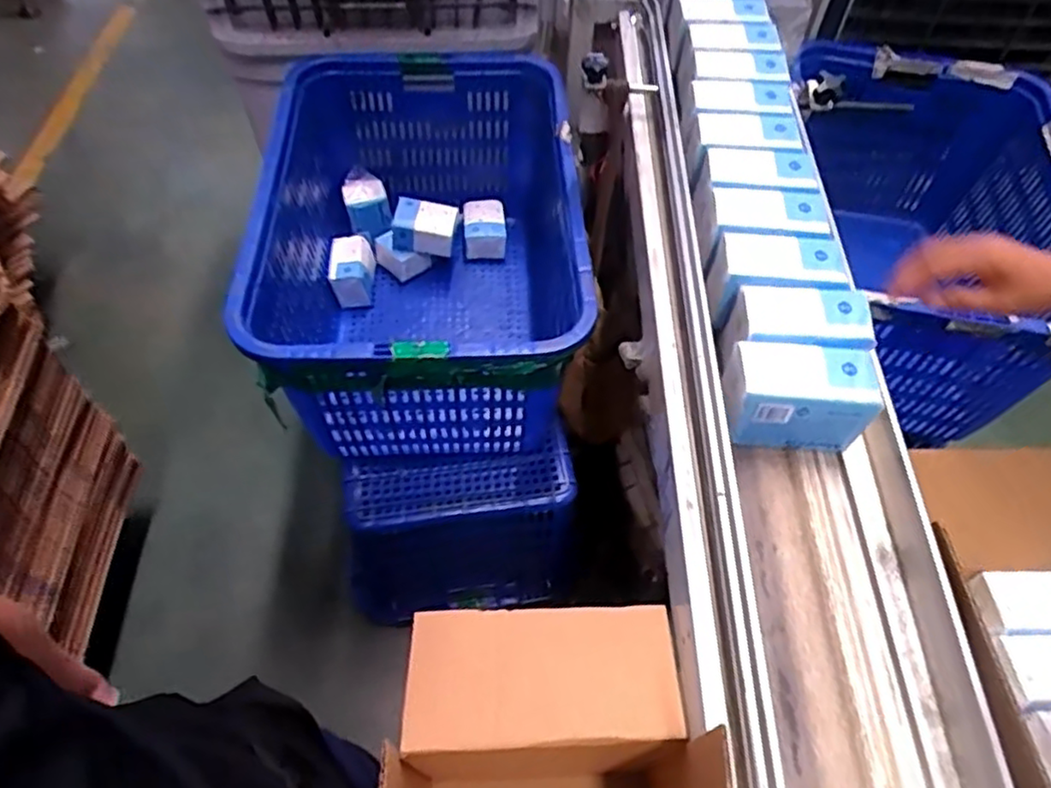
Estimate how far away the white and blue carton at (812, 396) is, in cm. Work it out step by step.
Edges: (722, 393), (882, 400)
Physical size ≈ 15.0 cm
Size in pixels = √((882 − 722)² + (400 − 393)²) = 160 px
Focal length ≈ 680 px
Depth = focal length × physical size ÷ size in pixels = 680 × 15.0 ÷ 160 = 63.8 cm
